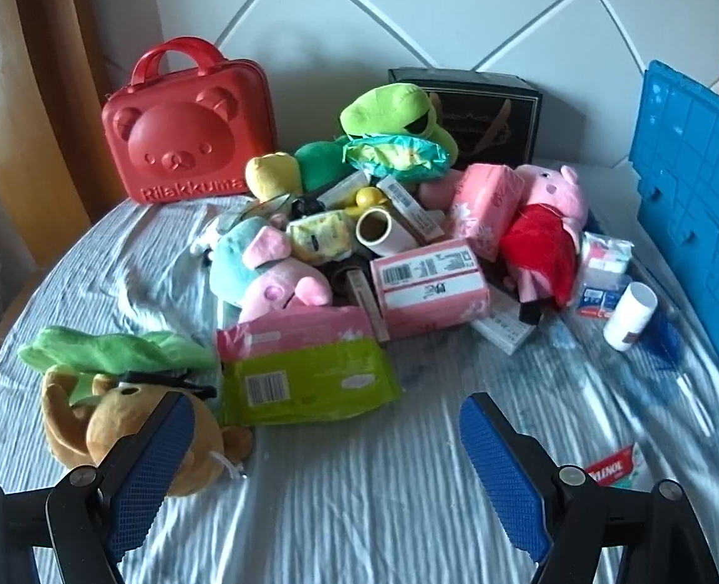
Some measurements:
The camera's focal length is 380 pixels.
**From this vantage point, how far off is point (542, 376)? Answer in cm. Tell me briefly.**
Relative to the camera, point (542, 376) sits at a depth of 38.3 centimetres.

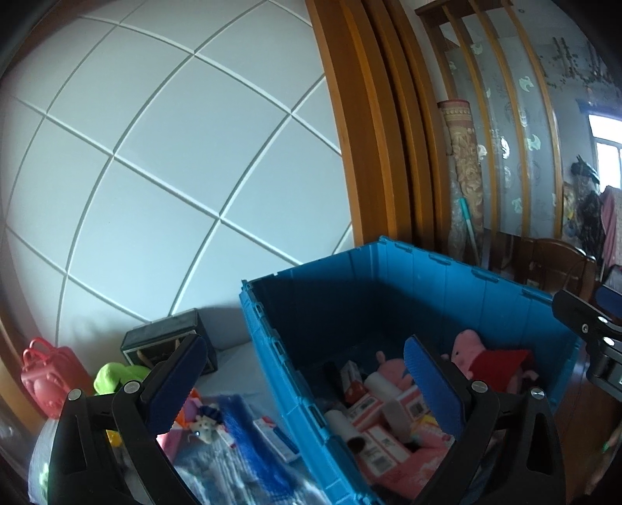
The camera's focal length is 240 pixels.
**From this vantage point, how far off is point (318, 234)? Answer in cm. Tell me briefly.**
Relative to the camera, point (318, 234) sits at a depth of 85.1 centimetres.

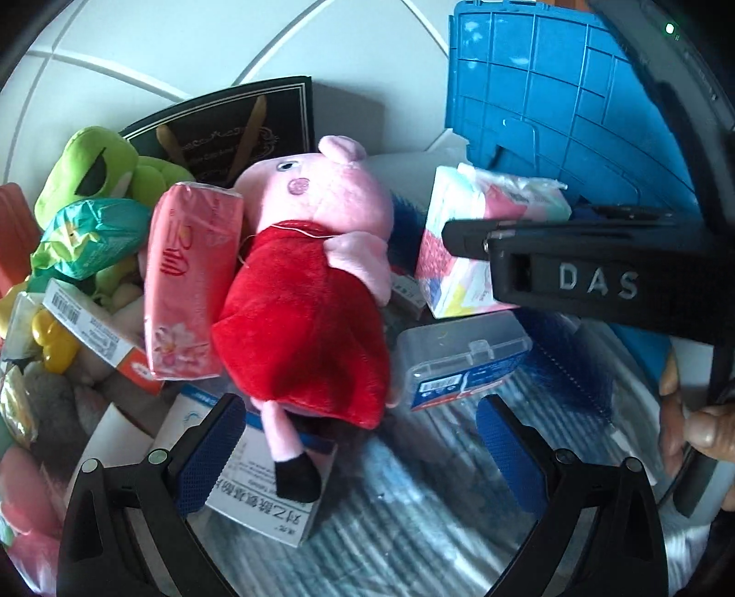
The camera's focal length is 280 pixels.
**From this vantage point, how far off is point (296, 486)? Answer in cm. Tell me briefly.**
Relative to the camera, point (296, 486) sits at a depth of 12.9 centimetres.

